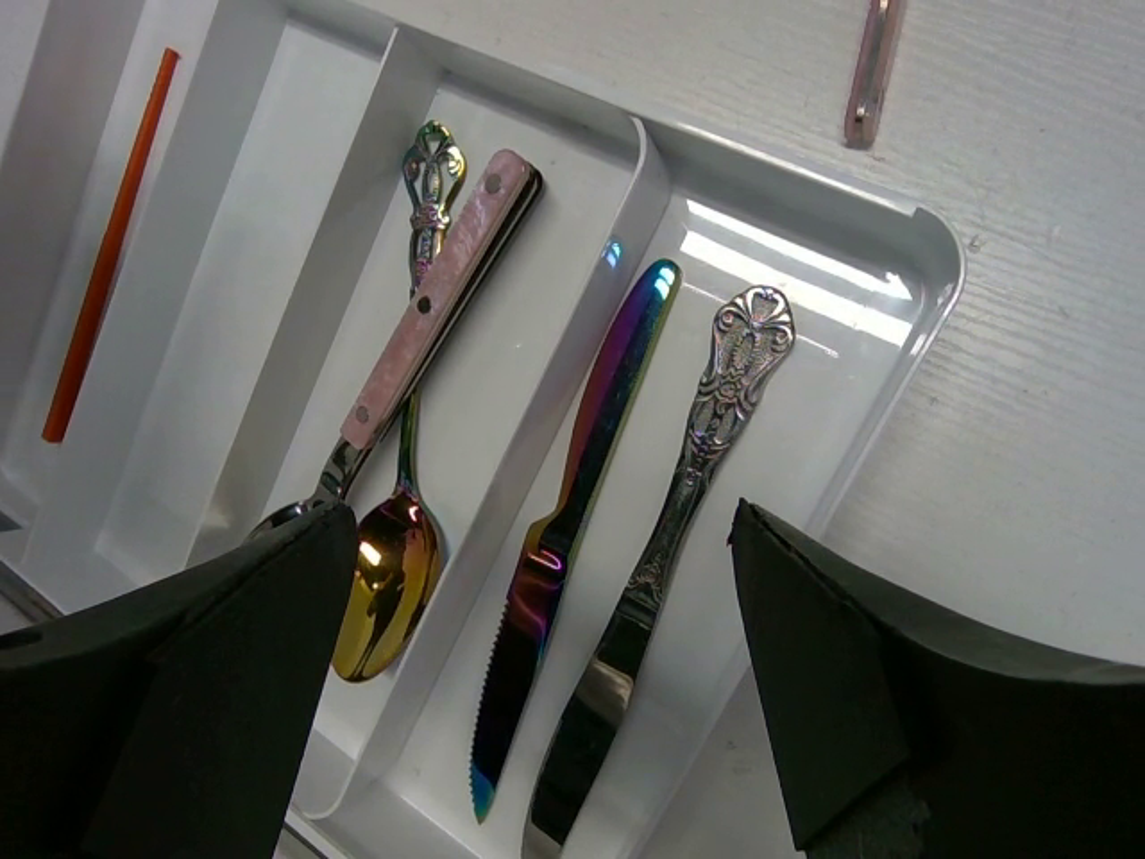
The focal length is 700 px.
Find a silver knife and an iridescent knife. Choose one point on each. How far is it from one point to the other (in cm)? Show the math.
Silver knife: pixel (689, 485), depth ≈ 23.5 cm
Iridescent knife: pixel (573, 519), depth ≈ 24.8 cm
Gap in the image plane ≈ 4.1 cm
Depth gap = 24.8 − 23.5 = 1.3 cm
Distance = √(gap in the image plane² + depth gap²) = √(4.1² + 1.3²) = 4.3 cm
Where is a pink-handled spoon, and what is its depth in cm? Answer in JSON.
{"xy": [439, 296], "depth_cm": 23.7}
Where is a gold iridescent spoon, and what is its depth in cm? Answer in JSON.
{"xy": [385, 600], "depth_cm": 24.3}
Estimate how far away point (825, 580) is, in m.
0.099
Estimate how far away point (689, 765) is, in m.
0.239
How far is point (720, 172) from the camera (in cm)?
21.8
